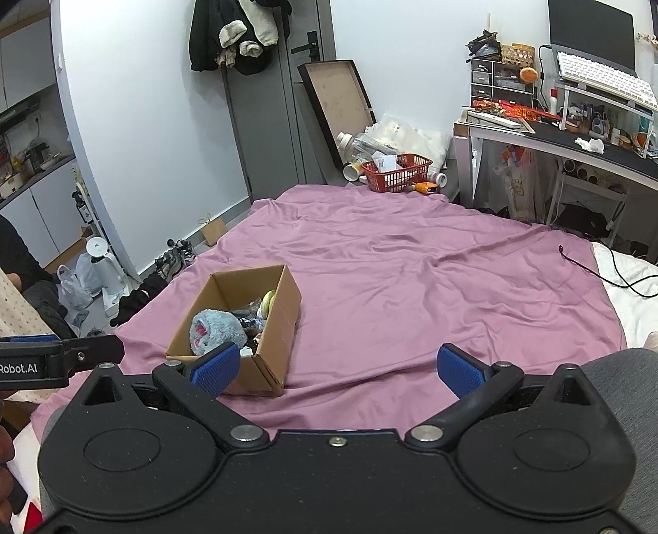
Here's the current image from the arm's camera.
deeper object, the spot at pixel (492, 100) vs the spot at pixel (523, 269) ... The spot at pixel (492, 100).
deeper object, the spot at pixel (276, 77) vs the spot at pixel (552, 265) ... The spot at pixel (276, 77).
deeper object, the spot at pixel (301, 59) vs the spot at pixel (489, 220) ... The spot at pixel (301, 59).
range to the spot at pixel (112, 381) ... 68 mm.
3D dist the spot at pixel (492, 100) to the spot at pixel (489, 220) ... 477 mm.
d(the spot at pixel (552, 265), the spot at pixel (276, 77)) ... 1478 mm.
